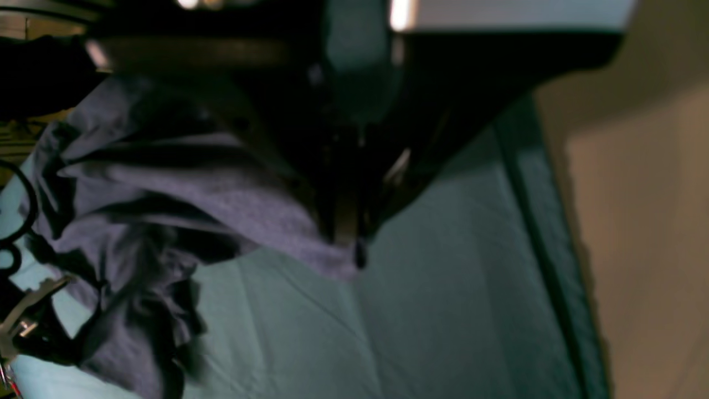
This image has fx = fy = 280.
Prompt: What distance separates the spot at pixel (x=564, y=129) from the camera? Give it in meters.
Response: 0.192 m

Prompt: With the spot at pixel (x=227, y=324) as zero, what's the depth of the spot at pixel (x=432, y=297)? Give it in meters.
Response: -0.110 m

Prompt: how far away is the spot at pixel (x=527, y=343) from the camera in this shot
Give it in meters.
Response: 0.216 m

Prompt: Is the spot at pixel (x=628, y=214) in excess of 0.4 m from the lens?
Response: no

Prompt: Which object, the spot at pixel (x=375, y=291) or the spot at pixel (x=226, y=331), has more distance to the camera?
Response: the spot at pixel (x=226, y=331)

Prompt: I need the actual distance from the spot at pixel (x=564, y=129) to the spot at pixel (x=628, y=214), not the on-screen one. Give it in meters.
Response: 0.065 m

